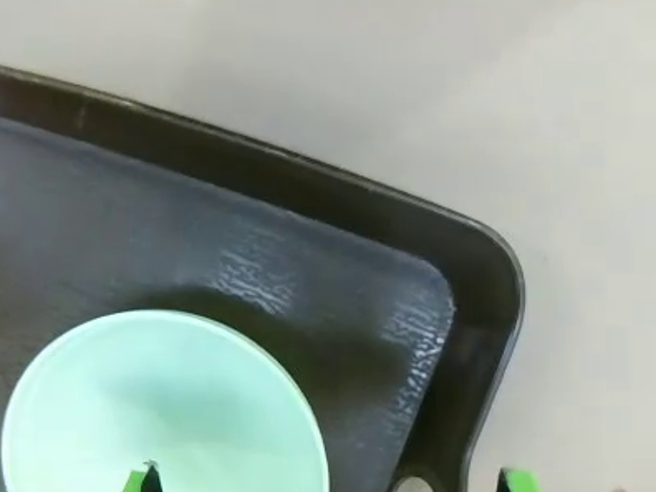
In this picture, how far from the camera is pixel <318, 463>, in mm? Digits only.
182

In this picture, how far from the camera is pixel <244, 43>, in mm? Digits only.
238

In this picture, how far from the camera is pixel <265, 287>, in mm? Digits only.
235

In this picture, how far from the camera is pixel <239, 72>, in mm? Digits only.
238

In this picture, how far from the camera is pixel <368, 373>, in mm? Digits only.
236

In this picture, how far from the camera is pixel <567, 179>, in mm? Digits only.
240

